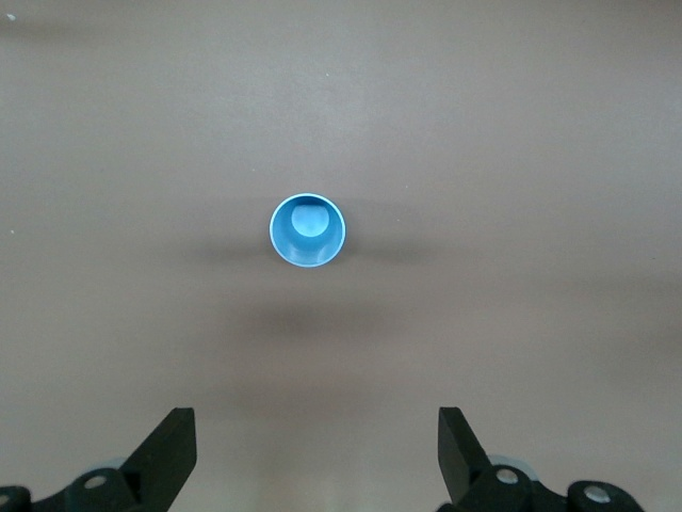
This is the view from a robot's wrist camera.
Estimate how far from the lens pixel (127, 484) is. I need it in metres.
0.105

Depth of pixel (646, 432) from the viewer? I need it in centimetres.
64.8

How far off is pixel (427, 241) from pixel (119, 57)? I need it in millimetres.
436

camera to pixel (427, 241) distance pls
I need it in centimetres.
55.3

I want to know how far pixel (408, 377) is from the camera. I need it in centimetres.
59.7

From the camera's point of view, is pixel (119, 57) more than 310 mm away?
yes

